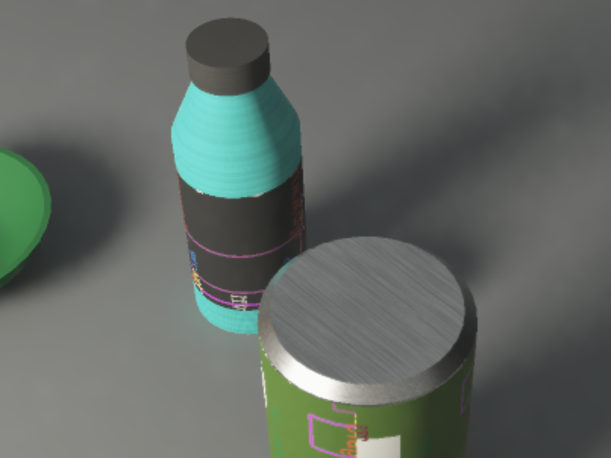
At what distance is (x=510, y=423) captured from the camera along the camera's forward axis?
18.92 inches

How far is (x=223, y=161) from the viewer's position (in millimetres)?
450

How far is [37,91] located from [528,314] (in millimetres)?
284

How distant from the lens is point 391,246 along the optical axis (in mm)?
382

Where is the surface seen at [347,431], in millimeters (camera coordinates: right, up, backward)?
(12, -58, -355)

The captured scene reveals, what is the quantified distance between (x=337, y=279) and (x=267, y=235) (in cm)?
10.9

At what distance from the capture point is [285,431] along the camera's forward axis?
0.37m

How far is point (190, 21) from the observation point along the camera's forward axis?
677 mm

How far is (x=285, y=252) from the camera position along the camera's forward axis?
1.613 feet

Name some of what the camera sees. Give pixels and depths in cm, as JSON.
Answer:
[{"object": "bottle", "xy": [237, 172], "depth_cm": 45.2}, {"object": "can", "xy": [367, 404], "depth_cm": 34.5}]

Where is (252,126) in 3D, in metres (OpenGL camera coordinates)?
(-0.019, 0.037, -0.447)

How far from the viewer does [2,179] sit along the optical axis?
1.856 ft

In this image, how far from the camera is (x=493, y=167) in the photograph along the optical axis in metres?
0.58
